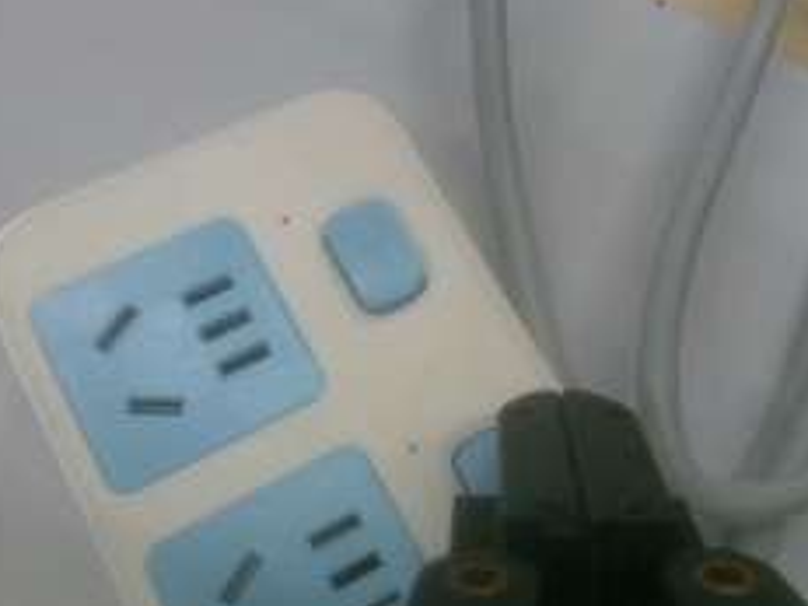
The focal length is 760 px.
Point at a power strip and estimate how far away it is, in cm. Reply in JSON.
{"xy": [274, 355], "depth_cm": 11.5}
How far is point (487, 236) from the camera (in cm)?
16.0
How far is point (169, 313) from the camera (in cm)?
11.6
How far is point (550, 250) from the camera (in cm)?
16.1
